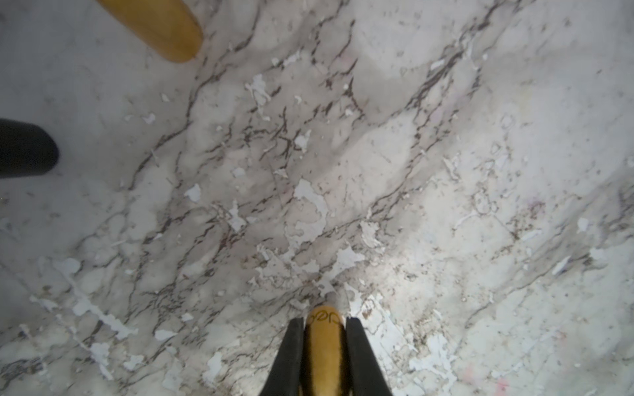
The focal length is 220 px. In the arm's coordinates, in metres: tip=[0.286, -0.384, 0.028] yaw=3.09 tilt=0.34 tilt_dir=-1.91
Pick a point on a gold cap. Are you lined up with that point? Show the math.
Gold cap: at (324, 343)
Spot straight below the gripper: (320, 327)
Gap right in the image ≈ 0.000 m
Gap up in the image ≈ 0.007 m, ignoring height (the point only appears below the landing spot because of the viewpoint)
Image right, in the arm's axes = (cos(yaw), sin(yaw)) = (cos(3.09), sin(3.09)) = (-0.999, 0.052)
Image up, in the arm's axes = (-sin(yaw), cos(yaw)) = (-0.052, -0.999)
Move = gap right · image right + gap up · image up = 0.000 · (-0.999, 0.052) + 0.007 · (-0.052, -0.999) = (0.000, -0.007) m
New position = tip + move = (0.286, -0.384) + (0.000, -0.007) = (0.286, -0.391) m
Length of the move = √(0.000² + (-0.007)²) = 0.007 m
Lined up (within 0.02 m)? 0.007 < 0.02, so yes
